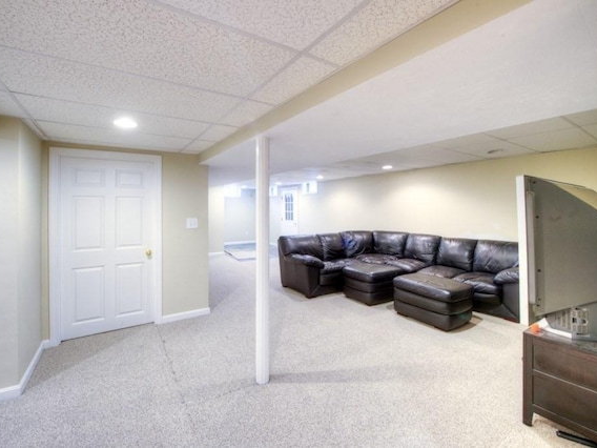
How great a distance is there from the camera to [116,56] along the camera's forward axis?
4.18ft

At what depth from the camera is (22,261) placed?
2.18 m

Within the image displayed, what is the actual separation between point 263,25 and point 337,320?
3.31 metres

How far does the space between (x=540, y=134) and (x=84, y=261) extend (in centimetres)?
523

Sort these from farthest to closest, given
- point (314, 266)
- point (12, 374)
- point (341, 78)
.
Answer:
point (314, 266)
point (12, 374)
point (341, 78)

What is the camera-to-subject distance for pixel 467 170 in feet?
15.9

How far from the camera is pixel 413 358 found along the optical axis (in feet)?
8.80

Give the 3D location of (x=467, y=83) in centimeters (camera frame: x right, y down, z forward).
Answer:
(81, -67, 135)

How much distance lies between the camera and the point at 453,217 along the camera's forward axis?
508 centimetres

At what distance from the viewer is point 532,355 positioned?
181cm

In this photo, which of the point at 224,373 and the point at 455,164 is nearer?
the point at 224,373

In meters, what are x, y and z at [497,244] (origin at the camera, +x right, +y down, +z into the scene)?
(2.97, 0.31, 4.22)

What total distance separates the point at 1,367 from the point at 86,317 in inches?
41.4

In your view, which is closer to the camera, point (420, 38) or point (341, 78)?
point (420, 38)

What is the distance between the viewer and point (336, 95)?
4.89ft

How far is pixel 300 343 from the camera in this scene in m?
2.97

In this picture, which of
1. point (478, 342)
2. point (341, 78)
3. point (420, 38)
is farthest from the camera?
point (478, 342)

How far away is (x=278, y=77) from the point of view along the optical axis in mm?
1528

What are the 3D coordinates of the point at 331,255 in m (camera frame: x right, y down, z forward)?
(0.64, 0.61, 5.45)

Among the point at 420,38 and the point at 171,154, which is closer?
the point at 420,38

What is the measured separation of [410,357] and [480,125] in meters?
2.11

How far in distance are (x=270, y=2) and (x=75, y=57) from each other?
1.00 meters

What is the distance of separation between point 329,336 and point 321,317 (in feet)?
1.86
